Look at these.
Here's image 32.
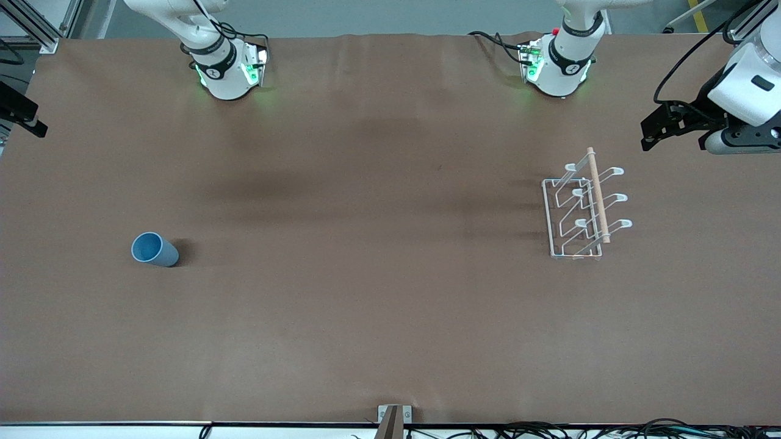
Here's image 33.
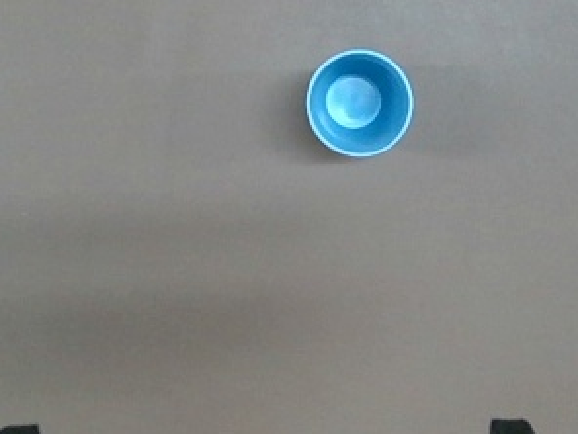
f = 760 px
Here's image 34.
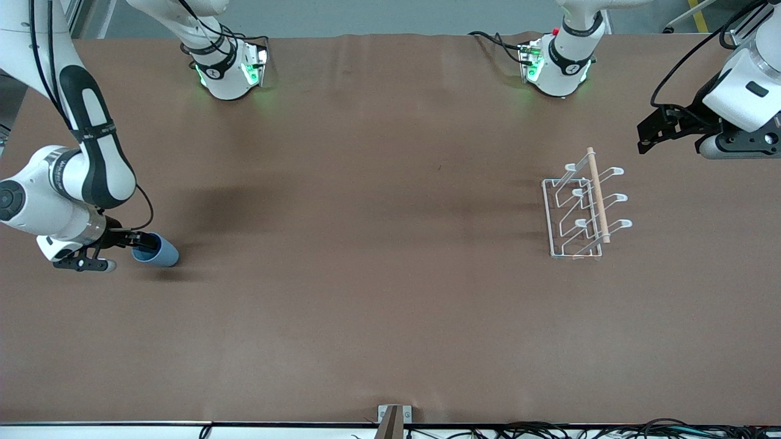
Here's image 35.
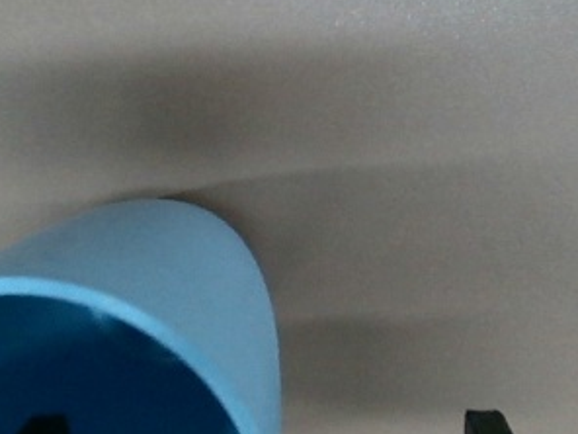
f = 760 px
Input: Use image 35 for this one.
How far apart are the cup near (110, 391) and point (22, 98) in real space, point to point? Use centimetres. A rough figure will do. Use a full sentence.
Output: distance from the cup near (110, 391) to point (22, 98) is roughly 9 cm
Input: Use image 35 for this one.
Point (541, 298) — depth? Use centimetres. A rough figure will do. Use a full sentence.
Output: In camera coordinates, point (541, 298) has a depth of 22 cm.
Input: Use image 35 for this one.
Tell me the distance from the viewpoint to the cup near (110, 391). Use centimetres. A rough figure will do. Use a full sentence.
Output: The z-distance from the camera to the cup near (110, 391) is 22 cm.
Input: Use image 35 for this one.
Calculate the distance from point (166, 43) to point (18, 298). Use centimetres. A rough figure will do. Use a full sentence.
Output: A straight line from point (166, 43) to point (18, 298) would be 8 cm long.
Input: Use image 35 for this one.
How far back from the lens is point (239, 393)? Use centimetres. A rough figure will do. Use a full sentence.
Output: From where the picture was taken, point (239, 393) is about 13 cm away.
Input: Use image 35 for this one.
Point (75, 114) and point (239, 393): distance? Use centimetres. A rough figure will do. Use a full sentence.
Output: The estimated distance from point (239, 393) to point (75, 114) is 12 cm.
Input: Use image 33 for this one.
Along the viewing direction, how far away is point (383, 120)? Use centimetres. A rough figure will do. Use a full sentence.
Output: Looking through the camera, point (383, 120) is about 62 cm away.
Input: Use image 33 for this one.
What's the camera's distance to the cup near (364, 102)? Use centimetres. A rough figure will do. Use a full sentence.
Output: The range from the camera to the cup near (364, 102) is 64 cm.
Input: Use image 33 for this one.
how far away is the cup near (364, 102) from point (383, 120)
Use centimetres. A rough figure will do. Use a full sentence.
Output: A straight line from point (383, 120) to the cup near (364, 102) would be 3 cm long.
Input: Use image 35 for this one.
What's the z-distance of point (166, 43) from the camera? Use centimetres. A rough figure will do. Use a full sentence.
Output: Looking through the camera, point (166, 43) is about 21 cm away.
